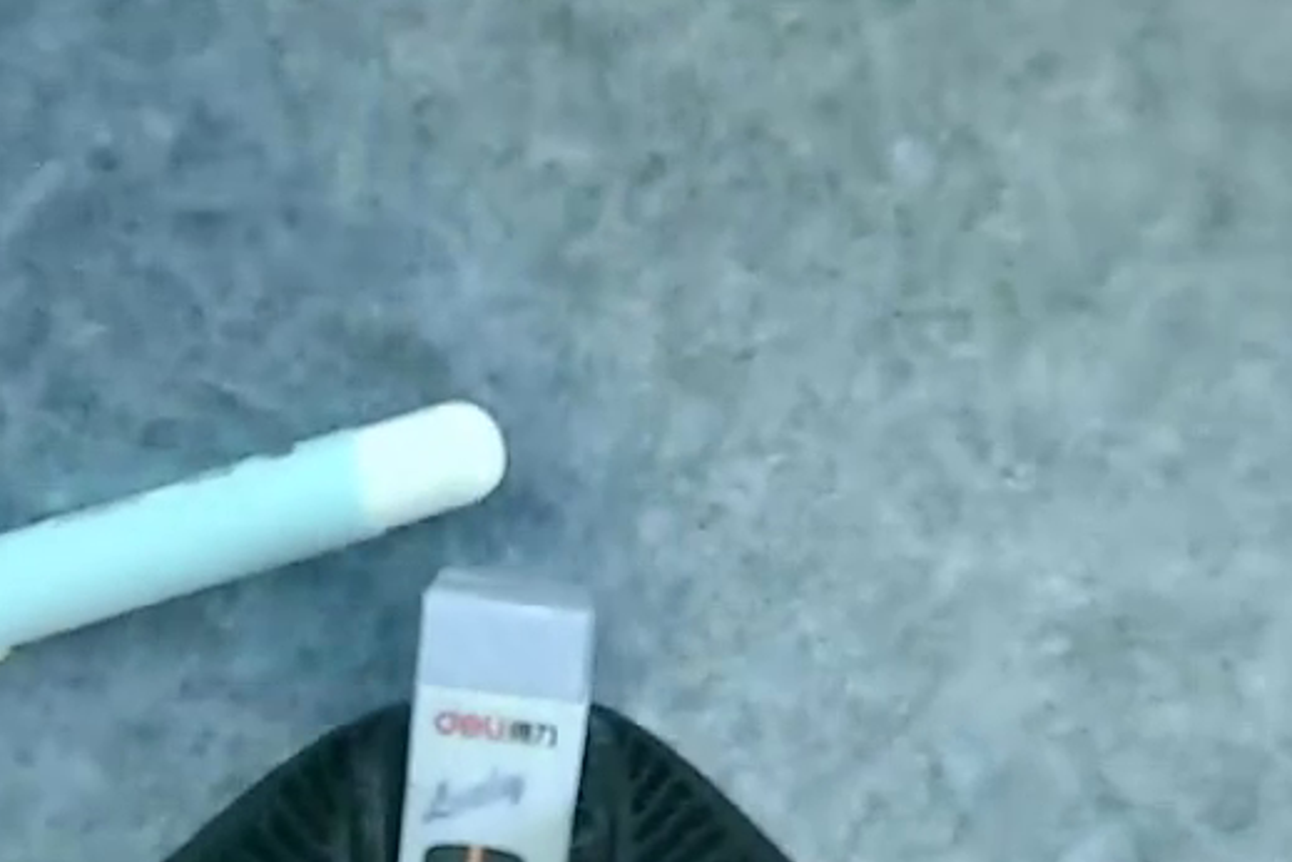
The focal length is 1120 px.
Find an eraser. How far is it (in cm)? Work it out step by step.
Location: (509, 644)
Endpoints: (401, 844), (567, 861)
Span in the image = √((567 - 401)² + (861 - 844)²) = 167 px
Physical span ≈ 1.6 cm
Depth = focal length × physical span / span in the image = 1120 × 1.6 / 167 = 10.7 cm
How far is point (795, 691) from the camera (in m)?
0.133
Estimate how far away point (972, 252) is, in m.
0.126
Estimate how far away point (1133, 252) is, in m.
0.127
